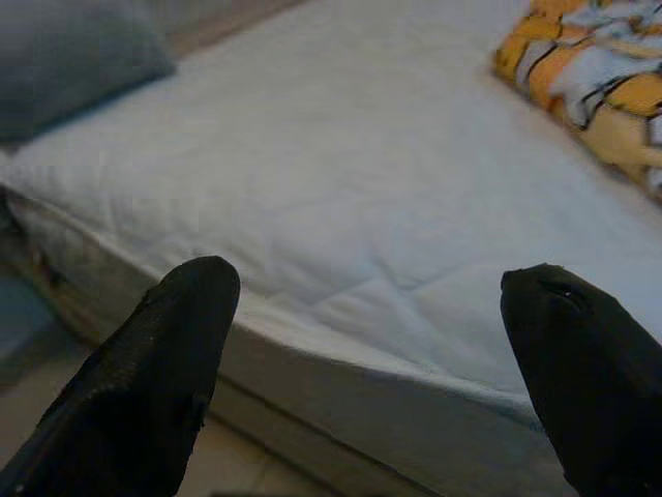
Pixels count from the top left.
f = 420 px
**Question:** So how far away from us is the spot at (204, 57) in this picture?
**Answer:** 0.940 m

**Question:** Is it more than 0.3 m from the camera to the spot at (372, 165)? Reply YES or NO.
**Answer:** YES

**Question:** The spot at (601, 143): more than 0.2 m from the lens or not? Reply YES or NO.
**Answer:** YES

